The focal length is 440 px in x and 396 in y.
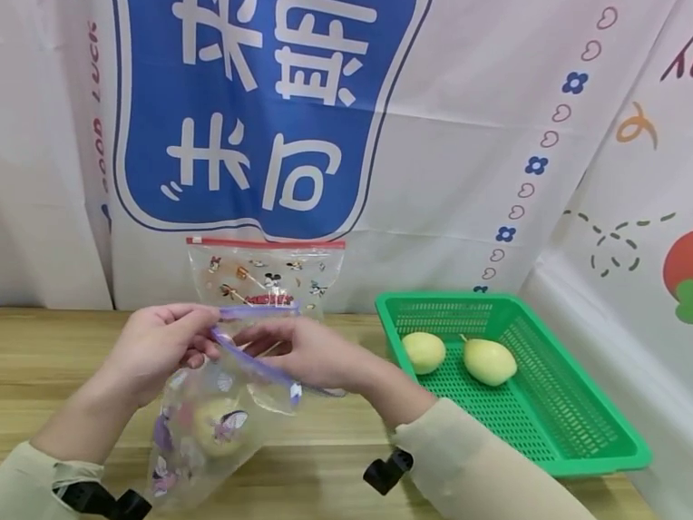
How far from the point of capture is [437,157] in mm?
730

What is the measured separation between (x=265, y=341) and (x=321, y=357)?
0.088 metres

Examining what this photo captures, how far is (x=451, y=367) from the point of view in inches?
29.48

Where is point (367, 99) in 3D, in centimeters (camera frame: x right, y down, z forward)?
(2.8, -25.8, 65.9)

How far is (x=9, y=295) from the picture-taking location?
2.348ft

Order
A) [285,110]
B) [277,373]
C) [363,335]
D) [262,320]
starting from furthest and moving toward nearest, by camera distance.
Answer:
[363,335] > [285,110] > [262,320] > [277,373]

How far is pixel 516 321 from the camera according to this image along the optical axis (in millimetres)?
784

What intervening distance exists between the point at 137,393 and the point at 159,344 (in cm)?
4.9

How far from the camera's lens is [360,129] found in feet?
2.215

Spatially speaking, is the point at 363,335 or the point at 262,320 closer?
the point at 262,320

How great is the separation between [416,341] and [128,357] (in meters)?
0.457

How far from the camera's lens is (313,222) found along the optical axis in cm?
72.6

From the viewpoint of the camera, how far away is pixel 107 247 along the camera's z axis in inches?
27.79

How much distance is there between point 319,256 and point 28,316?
52.1 cm

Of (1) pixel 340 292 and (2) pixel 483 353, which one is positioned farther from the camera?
(1) pixel 340 292

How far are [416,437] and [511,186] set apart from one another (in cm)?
56.0

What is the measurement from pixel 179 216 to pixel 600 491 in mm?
733

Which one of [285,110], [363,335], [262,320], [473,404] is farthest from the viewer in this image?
[363,335]

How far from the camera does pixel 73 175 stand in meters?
0.553

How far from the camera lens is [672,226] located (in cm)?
63.2

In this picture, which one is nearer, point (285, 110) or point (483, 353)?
point (285, 110)

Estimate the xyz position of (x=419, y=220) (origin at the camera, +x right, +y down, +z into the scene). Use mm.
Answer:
(126, -76, 786)

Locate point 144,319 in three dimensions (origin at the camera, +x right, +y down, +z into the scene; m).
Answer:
(-0.191, 0.063, 0.392)
